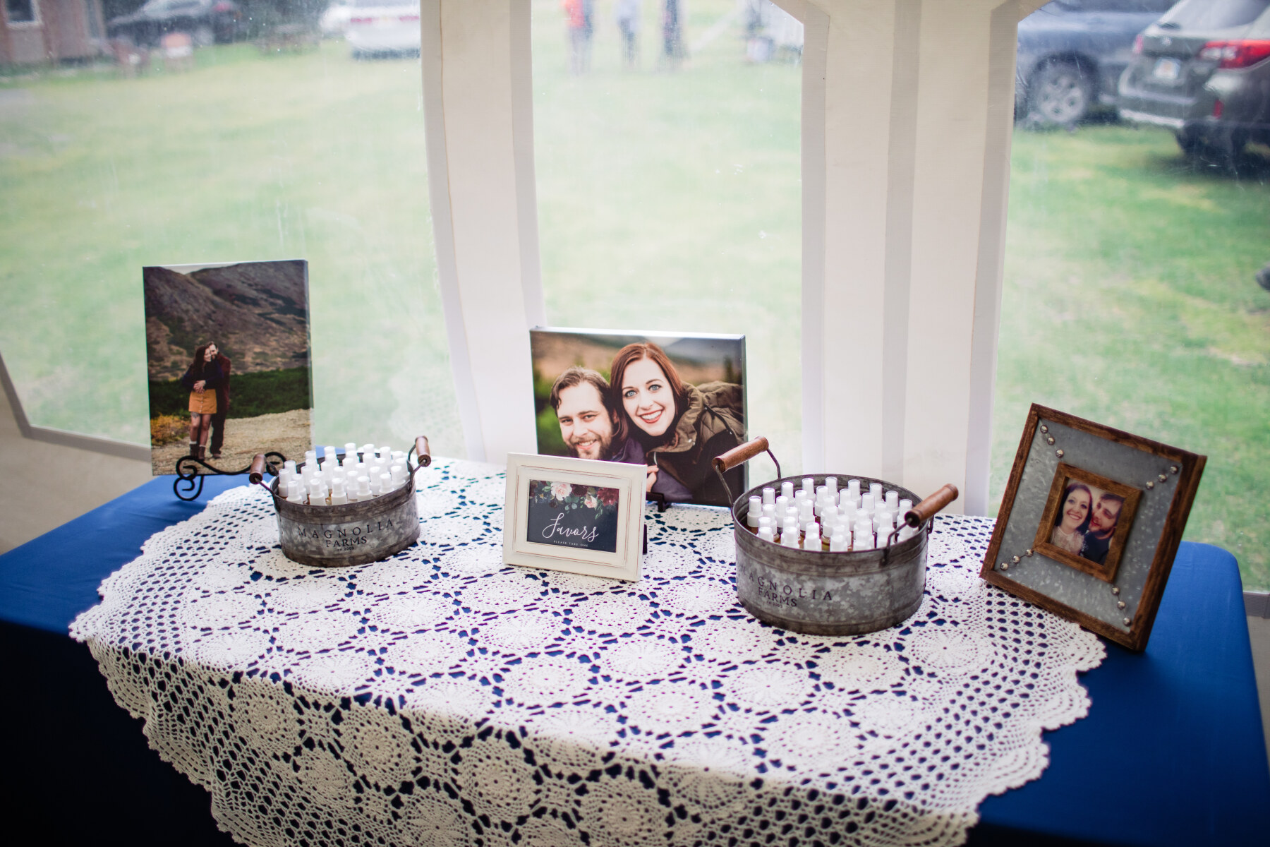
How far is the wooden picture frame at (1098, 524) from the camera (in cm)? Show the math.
Edge pixels: (1102, 476), (1072, 567)
Actual size ≈ 14.2 cm
Size in the image = √((1102 − 1072)² + (567 − 476)²) = 96 px
Focal length ≈ 850 px
Distance = focal length × actual size ÷ size in the image = 850 × 14.2 ÷ 96 = 125.7 cm
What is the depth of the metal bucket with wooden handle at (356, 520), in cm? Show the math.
Edge pixels: (276, 513), (430, 461)
Actual size ≈ 28.5 cm
Size in the image = √((430 − 276)² + (513 − 461)²) = 163 px
Distance = focal length × actual size ÷ size in the image = 850 × 28.5 ÷ 163 = 148.6 cm
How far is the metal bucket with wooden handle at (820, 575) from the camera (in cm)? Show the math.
Edge pixels: (725, 493), (957, 493)
Actual size ≈ 34.0 cm
Size in the image = 957 − 725 = 232 px
Distance = focal length × actual size ÷ size in the image = 850 × 34.0 ÷ 232 = 124.6 cm
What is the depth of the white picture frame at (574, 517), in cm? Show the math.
Edge pixels: (504, 517), (643, 517)
Actual size ≈ 23.8 cm
Size in the image = 643 − 504 = 139 px
Distance = focal length × actual size ÷ size in the image = 850 × 23.8 ÷ 139 = 145.5 cm
